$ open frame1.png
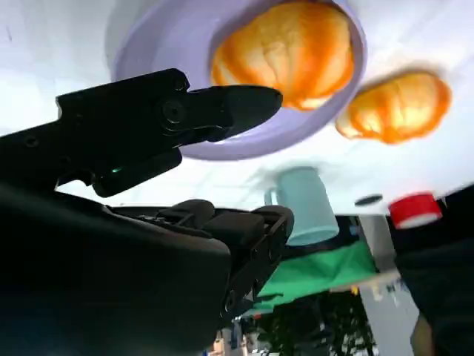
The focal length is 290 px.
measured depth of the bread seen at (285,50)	18.0 centimetres
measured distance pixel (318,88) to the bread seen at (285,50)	3.8 centimetres
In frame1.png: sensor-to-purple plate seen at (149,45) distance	20.0 centimetres
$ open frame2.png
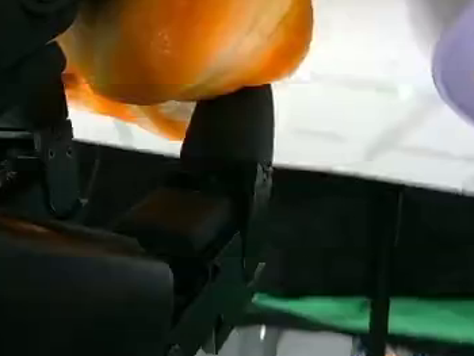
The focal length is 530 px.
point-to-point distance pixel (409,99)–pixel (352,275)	52.9 centimetres
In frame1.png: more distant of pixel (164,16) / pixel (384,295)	Pixel (384,295)
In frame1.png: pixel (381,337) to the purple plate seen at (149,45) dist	266.9 centimetres
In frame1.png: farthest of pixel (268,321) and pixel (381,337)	Pixel (268,321)
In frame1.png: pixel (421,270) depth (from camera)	86.4 centimetres
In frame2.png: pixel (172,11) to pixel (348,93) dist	19.6 centimetres
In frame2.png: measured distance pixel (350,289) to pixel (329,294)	2.9 centimetres
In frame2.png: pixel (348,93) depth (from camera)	28.1 centimetres
